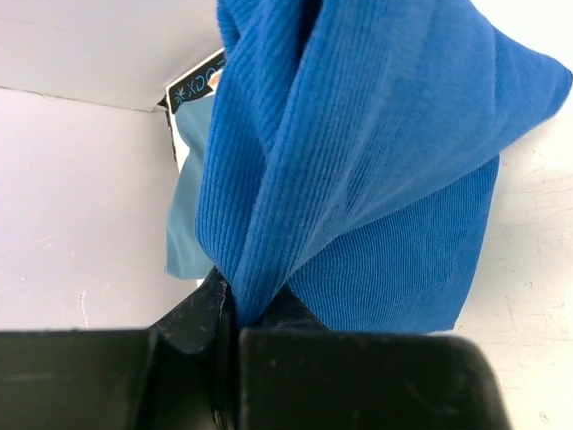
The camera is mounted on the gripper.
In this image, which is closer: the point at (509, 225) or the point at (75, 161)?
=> The point at (509, 225).
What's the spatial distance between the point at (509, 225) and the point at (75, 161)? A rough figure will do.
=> Approx. 42 centimetres.
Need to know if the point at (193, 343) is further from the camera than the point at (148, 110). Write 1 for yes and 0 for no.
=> 0
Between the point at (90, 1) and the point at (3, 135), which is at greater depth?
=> The point at (3, 135).
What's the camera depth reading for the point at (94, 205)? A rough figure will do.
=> Approx. 43 centimetres.
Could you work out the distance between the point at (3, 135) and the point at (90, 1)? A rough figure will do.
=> Approx. 17 centimetres.
